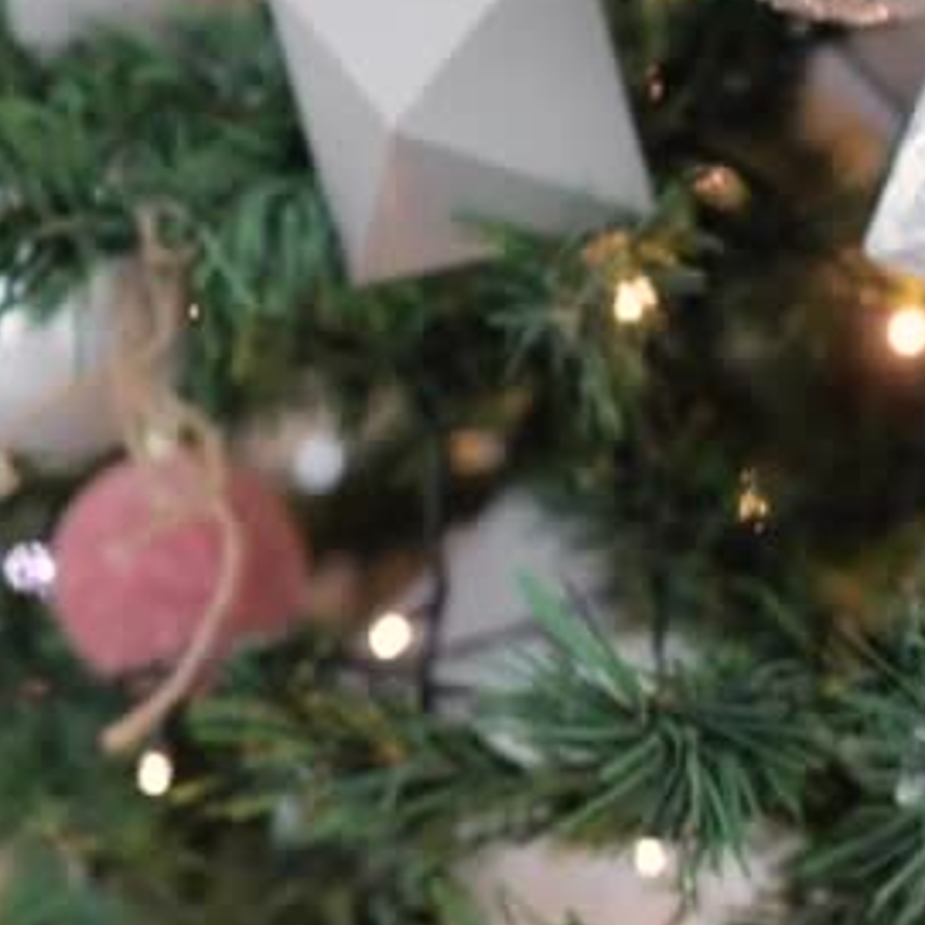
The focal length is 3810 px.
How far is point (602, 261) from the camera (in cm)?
85.7
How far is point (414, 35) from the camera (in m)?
0.851
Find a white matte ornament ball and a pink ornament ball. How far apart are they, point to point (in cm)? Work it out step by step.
White matte ornament ball: pixel (35, 366), depth ≈ 93.3 cm
Pink ornament ball: pixel (172, 564), depth ≈ 97.0 cm
Offset in the image plane ≈ 5.7 cm
Depth offset = 97.0 - 93.3 = 3.7 cm
Distance = √(offset in the image plane² + depth offset²) = √(5.7² + 3.7²) = 6.8 cm
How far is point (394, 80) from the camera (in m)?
0.849
